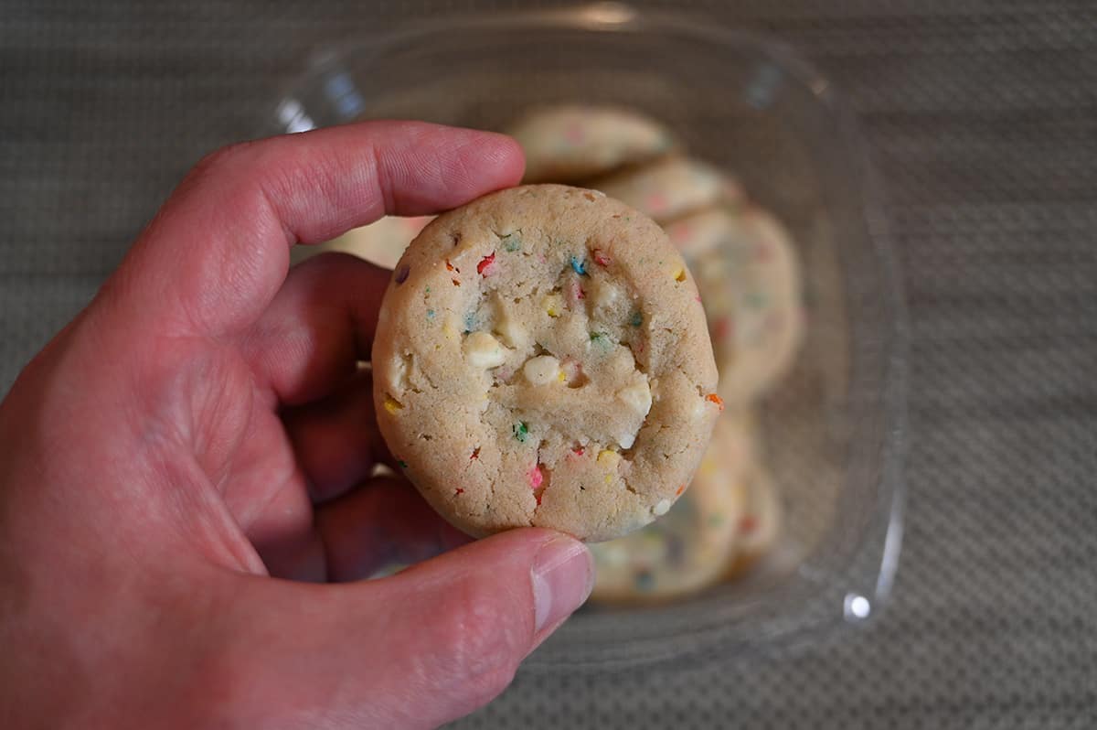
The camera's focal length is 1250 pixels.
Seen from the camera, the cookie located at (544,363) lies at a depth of 9 inches.
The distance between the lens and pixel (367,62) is 13 inches.
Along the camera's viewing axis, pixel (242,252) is 8 inches out.
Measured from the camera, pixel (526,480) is 9 inches away.
